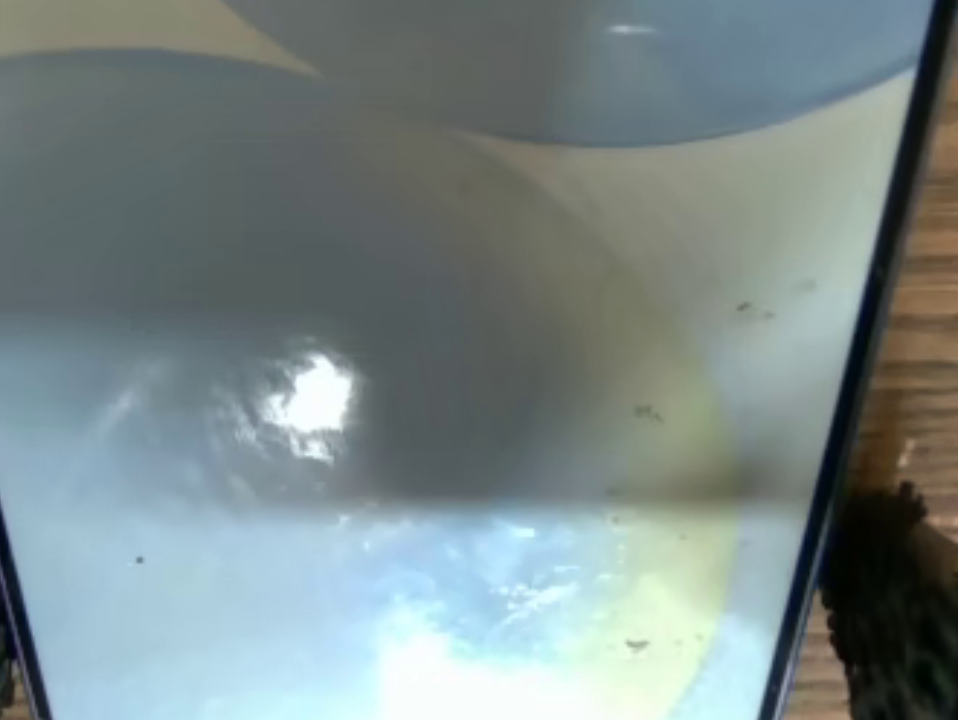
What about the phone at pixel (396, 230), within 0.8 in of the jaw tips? Nope
